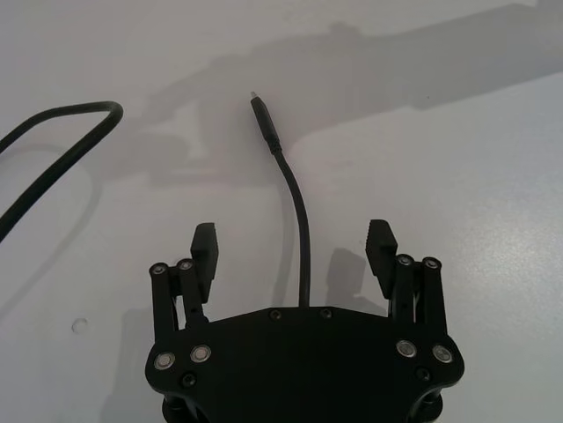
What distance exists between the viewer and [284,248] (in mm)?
222

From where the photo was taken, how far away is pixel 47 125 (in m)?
0.249

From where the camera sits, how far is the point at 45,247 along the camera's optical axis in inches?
8.89

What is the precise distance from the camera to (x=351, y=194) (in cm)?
22.7

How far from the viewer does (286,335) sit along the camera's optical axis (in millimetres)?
114

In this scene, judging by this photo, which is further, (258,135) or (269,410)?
(258,135)

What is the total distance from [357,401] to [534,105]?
10.04 inches

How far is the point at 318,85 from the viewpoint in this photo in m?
0.252

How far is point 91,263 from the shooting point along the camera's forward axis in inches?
8.78

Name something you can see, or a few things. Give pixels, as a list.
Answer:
- data cable (302, 211)

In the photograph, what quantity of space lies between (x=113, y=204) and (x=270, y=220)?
107mm

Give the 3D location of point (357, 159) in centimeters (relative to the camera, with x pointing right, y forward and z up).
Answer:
(5.2, 23.3, 3.6)

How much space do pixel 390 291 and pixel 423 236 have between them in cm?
7.5

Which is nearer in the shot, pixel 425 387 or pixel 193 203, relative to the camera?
pixel 425 387

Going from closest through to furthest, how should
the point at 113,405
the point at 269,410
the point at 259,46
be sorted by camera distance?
the point at 269,410 < the point at 113,405 < the point at 259,46

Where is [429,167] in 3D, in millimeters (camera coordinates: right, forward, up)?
(100, 230, 30)

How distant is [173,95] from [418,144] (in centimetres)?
17.8

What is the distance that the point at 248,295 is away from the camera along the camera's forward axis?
0.210m
